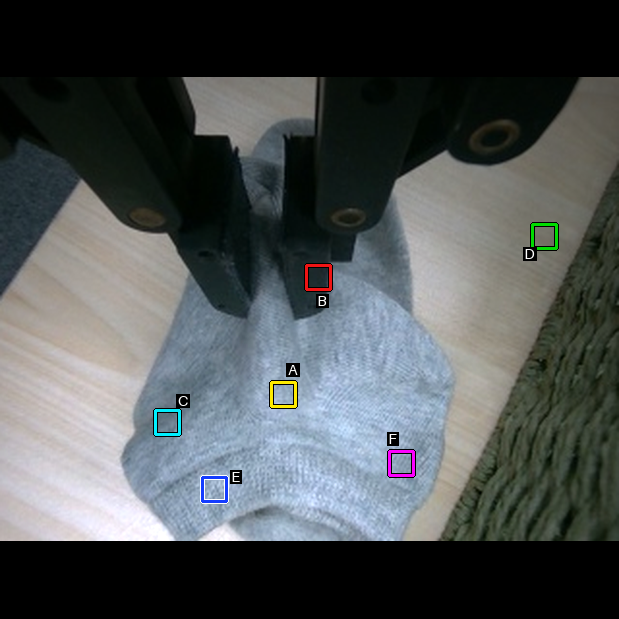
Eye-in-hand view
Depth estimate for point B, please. The camera is separated from point B by 8.6 centimeters.
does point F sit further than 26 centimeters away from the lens no
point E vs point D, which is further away Between point E and point D, the more distant from the lens is point D.
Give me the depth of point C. Measured from the camera, point C is 10.7 centimeters away.
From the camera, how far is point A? In camera coordinates, point A has a depth of 9.7 centimeters.
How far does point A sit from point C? In the real scene, point C and point A are separated by 3.3 centimeters, point to point.
